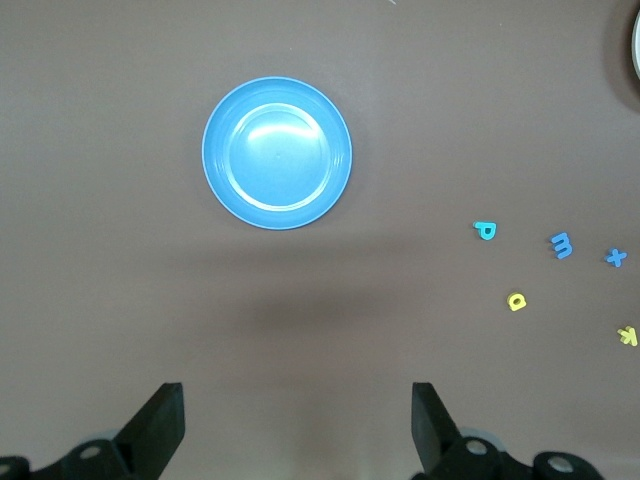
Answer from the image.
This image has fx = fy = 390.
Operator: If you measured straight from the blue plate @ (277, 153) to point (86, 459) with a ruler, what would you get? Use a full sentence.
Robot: The blue plate @ (277, 153) and point (86, 459) sit about 0.466 meters from each other.
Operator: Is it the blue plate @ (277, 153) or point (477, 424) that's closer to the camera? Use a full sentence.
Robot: Between the blue plate @ (277, 153) and point (477, 424), the lens is nearest to the blue plate @ (277, 153).
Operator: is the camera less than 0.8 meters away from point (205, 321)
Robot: yes
